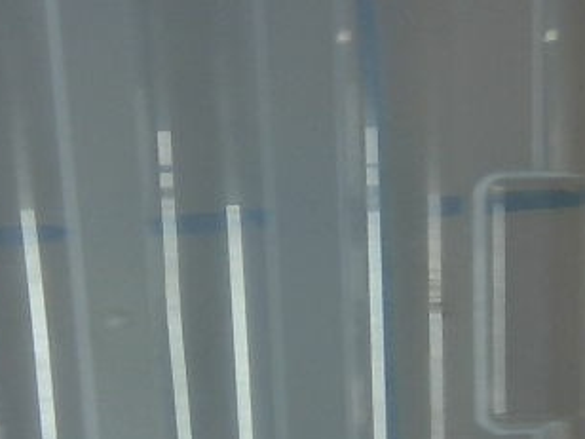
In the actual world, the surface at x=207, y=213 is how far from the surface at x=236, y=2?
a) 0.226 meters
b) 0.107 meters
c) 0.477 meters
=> b
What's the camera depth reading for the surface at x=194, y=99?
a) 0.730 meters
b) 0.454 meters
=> b
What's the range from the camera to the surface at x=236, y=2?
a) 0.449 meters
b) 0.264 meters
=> a
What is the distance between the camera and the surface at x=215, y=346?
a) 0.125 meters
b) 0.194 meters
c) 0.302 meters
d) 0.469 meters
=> d
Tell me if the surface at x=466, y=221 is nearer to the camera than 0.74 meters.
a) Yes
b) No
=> a
